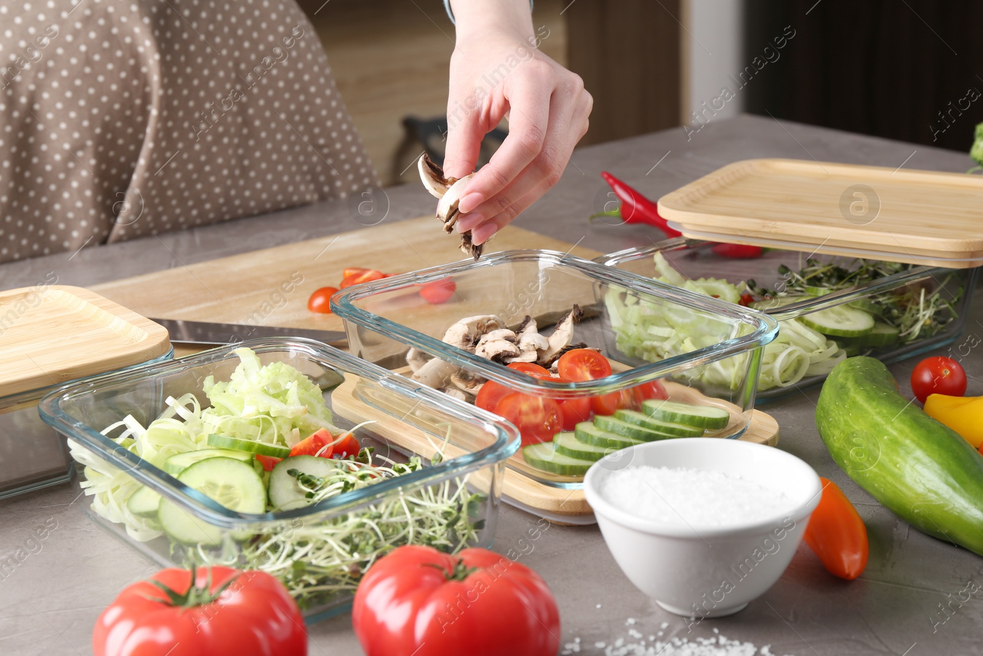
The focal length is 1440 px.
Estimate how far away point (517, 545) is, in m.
0.600
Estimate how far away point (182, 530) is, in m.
0.537
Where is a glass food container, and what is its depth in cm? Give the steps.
Location: (327, 523)
Edge pixels: (40, 413), (501, 488)
Size in pixels = sqrt((501 - 40)^2 + (488 - 413)^2) = 467 px
Physical size ≈ 18.3 cm
Distance = focal length * physical size / size in pixels = 1440 * 18.3 / 467 = 56.4 cm
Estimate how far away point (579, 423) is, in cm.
60.5
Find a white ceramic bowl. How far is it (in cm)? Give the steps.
Location: (698, 548)
Edge pixels: (606, 540), (814, 508)
Size in pixels = sqrt((814 - 606)^2 + (540 - 508)^2) = 210 px
Physical size ≈ 7.7 cm
Distance = focal length * physical size / size in pixels = 1440 * 7.7 / 210 = 52.8 cm
